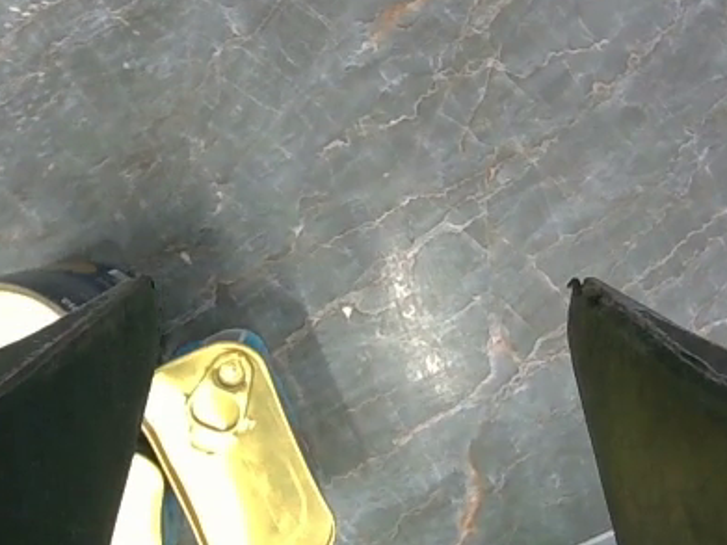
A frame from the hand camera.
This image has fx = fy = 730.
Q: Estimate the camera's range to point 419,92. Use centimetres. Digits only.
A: 34.0
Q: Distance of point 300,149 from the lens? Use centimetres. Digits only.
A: 33.8
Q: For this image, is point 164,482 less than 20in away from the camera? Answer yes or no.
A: Yes.
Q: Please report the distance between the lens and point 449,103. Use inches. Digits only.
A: 13.5
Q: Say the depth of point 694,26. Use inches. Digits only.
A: 13.8
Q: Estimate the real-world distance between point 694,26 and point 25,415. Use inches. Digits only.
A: 14.1
